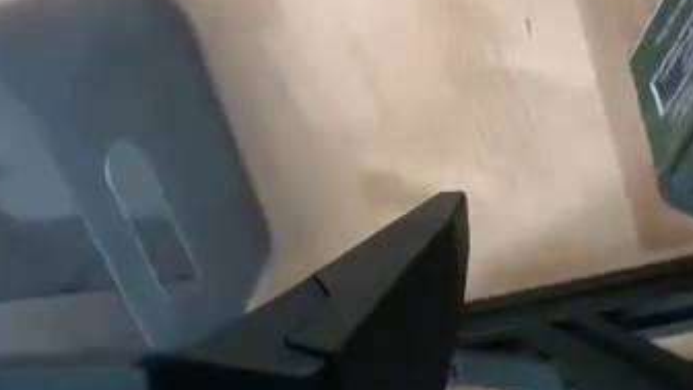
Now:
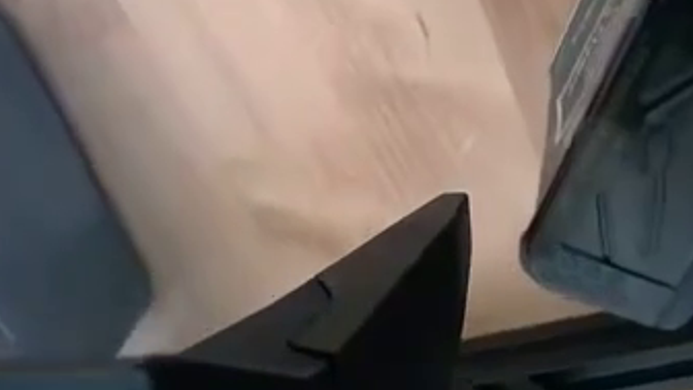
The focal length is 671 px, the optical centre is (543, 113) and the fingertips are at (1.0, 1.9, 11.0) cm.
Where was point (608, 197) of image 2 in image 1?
out of view
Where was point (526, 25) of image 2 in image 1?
[610, 28]
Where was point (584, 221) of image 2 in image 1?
out of view
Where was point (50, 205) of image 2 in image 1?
[198, 174]
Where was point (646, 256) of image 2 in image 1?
out of view
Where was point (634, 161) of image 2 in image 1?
out of view
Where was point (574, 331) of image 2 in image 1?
[656, 273]
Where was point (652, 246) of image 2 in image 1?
out of view
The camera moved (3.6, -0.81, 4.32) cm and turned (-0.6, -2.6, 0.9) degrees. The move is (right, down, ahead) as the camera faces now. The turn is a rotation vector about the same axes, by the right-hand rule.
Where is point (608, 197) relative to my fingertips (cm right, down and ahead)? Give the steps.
Match in image 1: out of view, so can't triangulate
Depth ≈ 9.7 cm
Right of the camera = (x - centre x) * depth / focal length = (608 - 543) * 9.7 / 671 = 0.9 cm
Down from the camera = (y - centre y) * depth / focal length = (197 - 113) * 9.7 / 671 = 1.2 cm
From the fingertips = (right, down, depth) - fingertips = (0.9, 1.2, 9.7) - (1.0, 1.9, 11.0) = (-0.1, -0.7, -1.3) cm
Between the fingers? maybe
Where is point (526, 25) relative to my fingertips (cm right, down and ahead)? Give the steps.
Match in image 1: (610, 28)
Lens distortion: small
Corrected for the turn = (610, 28) rotated by (0.6, 2.6, -0.9) degrees = (640, 19)
Disparity in x = 640 - 526 = 114 px
Pixels from centre = 640 - 543 = 97 px
Depth = (focal length * move right - pixels from centre * move ahead) / disparity = (671 * 3.6 - 97 * 4.32) / 114 = (2415.6 - 419.04) / 114 = 1996.56 / 114 = 17.5 cm
Right of the camera = (x - centre x) * depth / focal length = (526 - 543) * 17.5 / 671 = -0.4 cm
Down from the camera = (y - centre y) * depth / focal length = (25 - 113) * 17.5 / 671 = -2.3 cm
From the fingertips = (right, down, depth) - fingertips = (-0.4, -2.3, 17.5) - (1.0, 1.9, 11.0) = (-1.4, -4.2, 6.5) cm
Between the fingers? no
